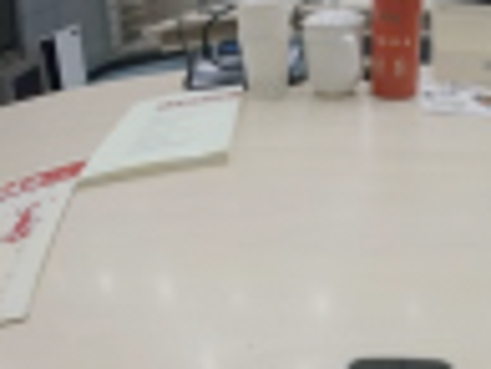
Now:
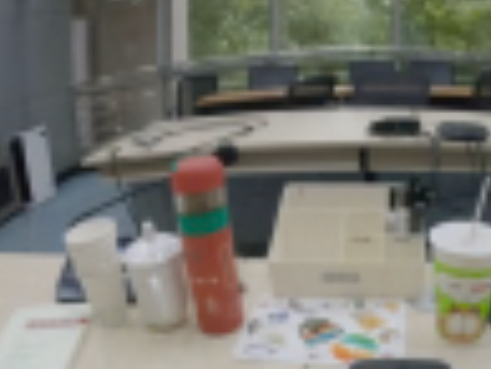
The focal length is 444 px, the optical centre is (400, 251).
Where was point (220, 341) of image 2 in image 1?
[400, 103]
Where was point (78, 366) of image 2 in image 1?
[243, 123]
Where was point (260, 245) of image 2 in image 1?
hidden
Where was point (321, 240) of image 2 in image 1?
[475, 39]
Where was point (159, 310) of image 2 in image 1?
[338, 73]
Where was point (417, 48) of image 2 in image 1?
out of view
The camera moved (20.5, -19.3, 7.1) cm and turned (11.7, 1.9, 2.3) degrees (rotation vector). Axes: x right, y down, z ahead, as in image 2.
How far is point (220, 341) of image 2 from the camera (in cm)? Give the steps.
Same point in image 1: (400, 103)
Lens distortion: too large to triangulate
Depth ≈ 52.6 cm
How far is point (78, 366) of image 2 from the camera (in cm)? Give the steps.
Same point in image 1: (243, 123)
Lens distortion: too large to triangulate
Depth ≈ 44.6 cm
